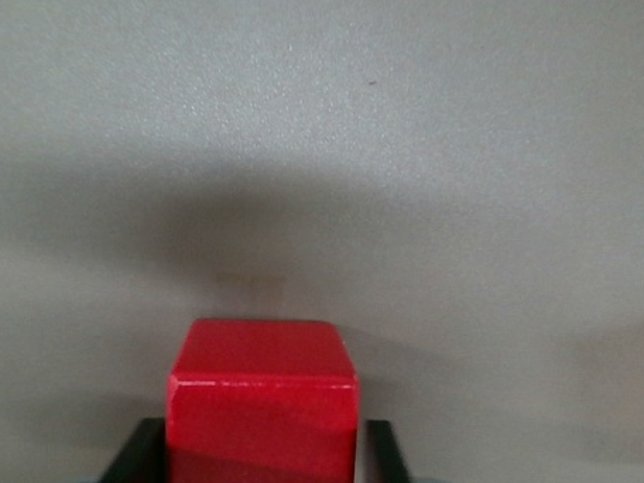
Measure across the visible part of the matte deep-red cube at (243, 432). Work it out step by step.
Real size ~ 4.9 cm
Edges: (167, 432), (355, 432)
Size in the image = 355 - 167 = 188 px
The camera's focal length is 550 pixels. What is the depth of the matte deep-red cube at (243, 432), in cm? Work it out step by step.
Distance from the camera = focal length * real size / size in the image = 550 * 4.9 / 188 = 14.3 cm
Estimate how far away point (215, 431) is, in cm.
14.3
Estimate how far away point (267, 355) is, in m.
0.159
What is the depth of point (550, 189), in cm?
19.4
